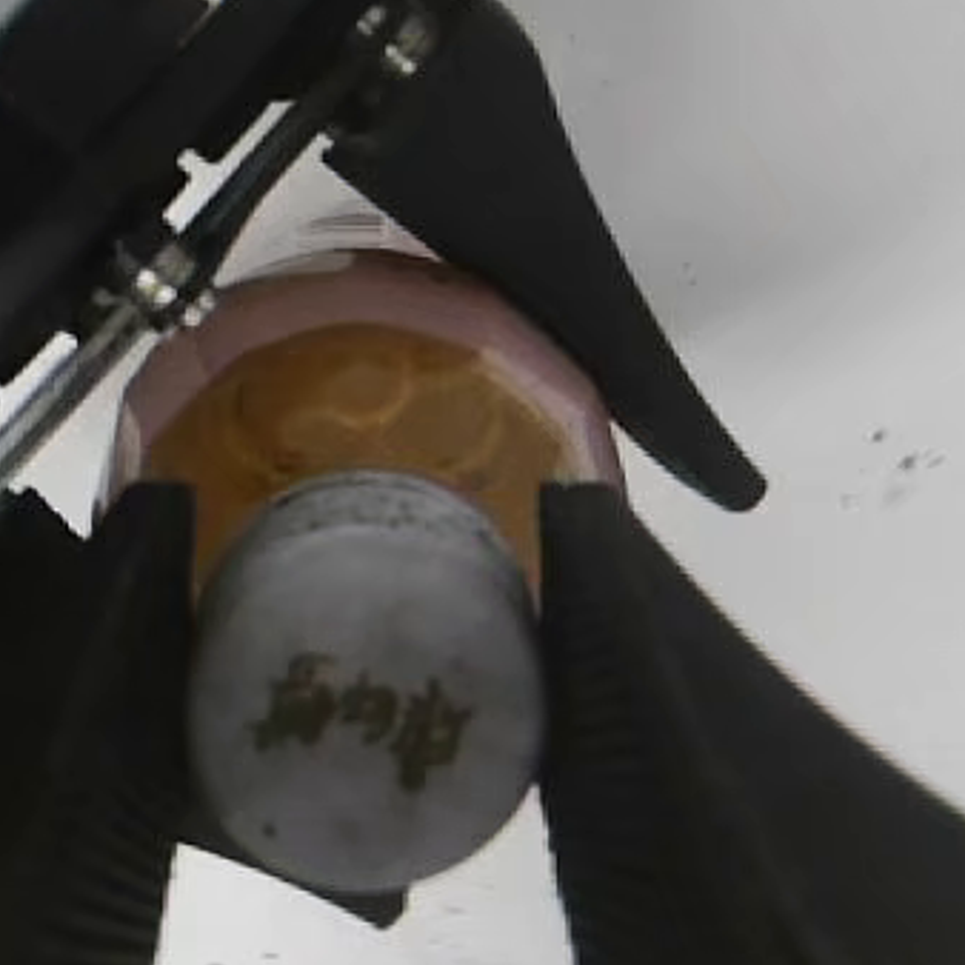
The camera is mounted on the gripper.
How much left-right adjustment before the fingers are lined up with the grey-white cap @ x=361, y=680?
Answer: left 0.1cm
